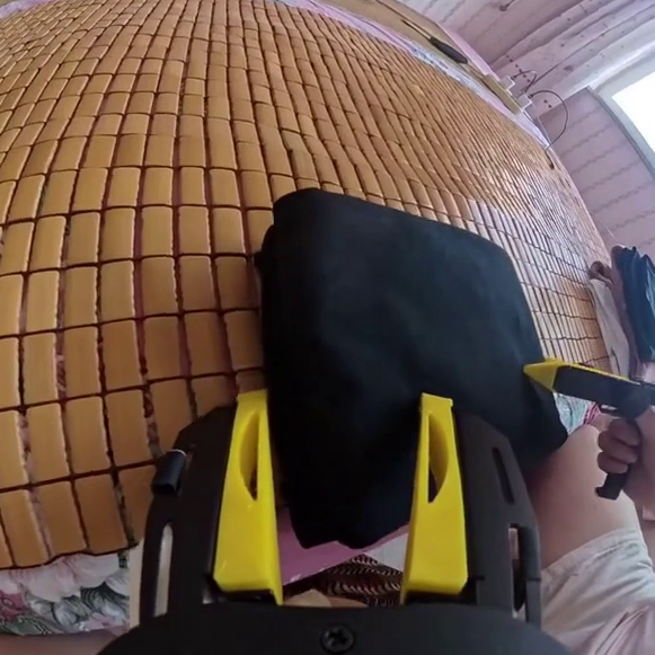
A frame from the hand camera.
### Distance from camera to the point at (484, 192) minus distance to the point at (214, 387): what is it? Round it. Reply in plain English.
The point at (484, 192) is 0.27 m farther back.

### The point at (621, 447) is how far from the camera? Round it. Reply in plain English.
Approximately 0.20 m.

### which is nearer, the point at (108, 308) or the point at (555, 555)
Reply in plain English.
It looks like the point at (108, 308) is nearer.

